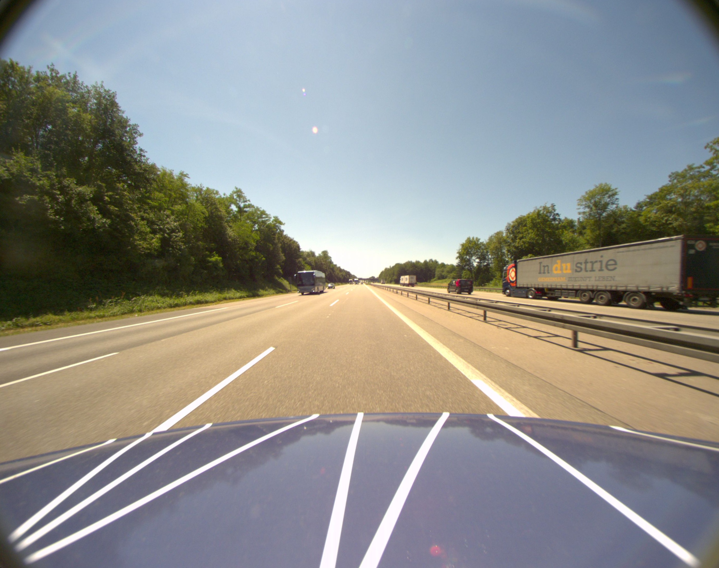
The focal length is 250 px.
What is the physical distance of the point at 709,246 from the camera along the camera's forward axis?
1195cm

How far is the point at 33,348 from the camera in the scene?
305 inches

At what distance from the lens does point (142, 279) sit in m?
21.4

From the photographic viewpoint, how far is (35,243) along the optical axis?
46.5ft

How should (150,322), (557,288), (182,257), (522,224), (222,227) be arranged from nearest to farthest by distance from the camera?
(150,322)
(557,288)
(182,257)
(222,227)
(522,224)

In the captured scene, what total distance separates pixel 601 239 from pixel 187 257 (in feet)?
237

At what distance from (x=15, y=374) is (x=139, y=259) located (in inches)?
778

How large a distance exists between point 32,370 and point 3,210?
14611 mm

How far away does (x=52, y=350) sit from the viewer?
280 inches

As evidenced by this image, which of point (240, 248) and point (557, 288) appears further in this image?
point (240, 248)

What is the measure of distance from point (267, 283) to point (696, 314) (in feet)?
155

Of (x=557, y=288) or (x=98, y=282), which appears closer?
(x=98, y=282)

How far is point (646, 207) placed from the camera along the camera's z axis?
4973cm

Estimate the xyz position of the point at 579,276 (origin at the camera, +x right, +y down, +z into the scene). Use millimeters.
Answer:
(16428, -795, 19013)

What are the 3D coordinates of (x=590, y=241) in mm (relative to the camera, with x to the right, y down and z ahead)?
(47860, -9488, 52698)

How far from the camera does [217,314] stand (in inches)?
585

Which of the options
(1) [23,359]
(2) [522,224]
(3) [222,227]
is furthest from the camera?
(2) [522,224]

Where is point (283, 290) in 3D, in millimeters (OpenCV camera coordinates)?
(-14300, 675, 46690)

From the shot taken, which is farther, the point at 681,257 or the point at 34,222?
the point at 34,222

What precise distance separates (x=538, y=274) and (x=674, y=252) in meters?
10.1

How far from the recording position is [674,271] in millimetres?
13232

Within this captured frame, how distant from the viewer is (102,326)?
11499 millimetres

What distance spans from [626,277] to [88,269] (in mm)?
35313
